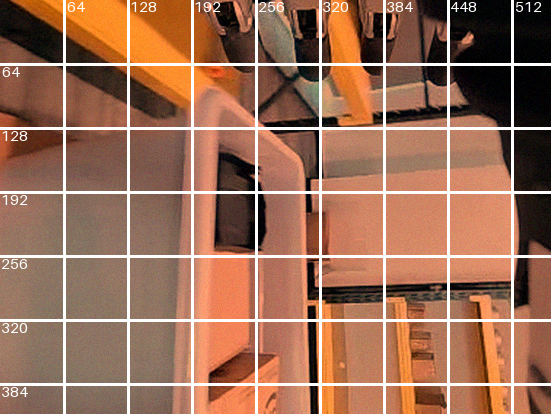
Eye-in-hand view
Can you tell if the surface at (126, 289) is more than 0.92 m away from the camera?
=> no
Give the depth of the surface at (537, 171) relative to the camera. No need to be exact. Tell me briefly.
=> Estimated at 0.06 m.
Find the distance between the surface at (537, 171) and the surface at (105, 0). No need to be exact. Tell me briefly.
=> approx 0.67 m
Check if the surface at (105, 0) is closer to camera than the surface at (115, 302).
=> no
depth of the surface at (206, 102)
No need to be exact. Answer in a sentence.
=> It's about 0.43 m away.
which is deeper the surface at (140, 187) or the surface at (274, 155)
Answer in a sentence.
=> It's the surface at (274, 155).
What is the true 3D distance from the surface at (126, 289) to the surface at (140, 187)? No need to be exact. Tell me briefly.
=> Close to 0.10 m.
